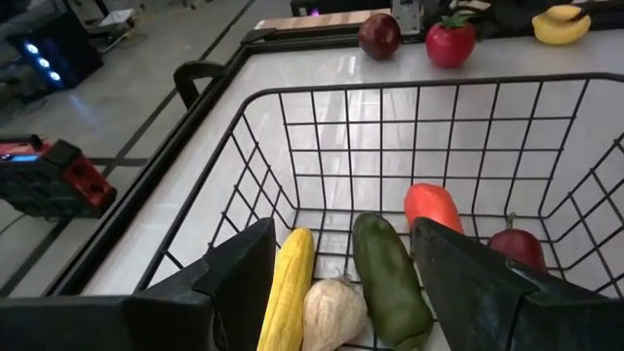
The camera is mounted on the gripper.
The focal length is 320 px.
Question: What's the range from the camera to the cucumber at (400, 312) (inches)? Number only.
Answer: 8.4

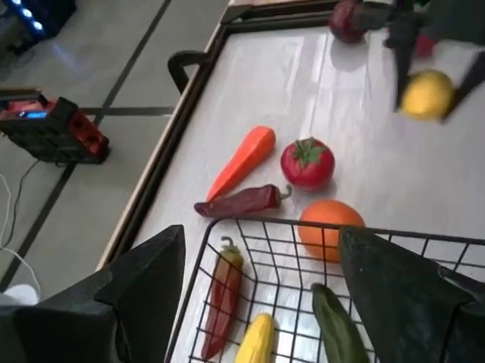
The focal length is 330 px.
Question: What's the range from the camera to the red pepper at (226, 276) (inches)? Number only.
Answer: 15.4

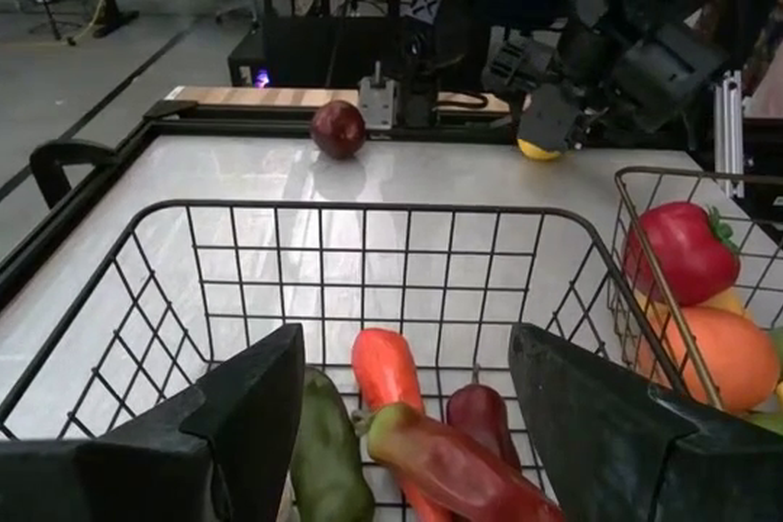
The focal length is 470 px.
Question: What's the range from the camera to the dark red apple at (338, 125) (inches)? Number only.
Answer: 22.1

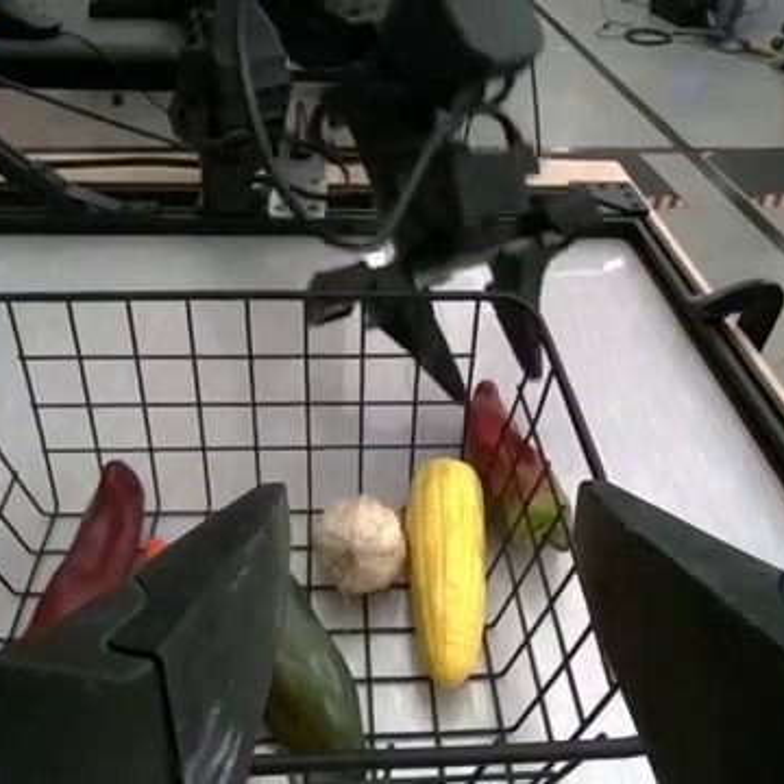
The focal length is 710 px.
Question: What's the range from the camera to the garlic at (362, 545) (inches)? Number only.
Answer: 13.4

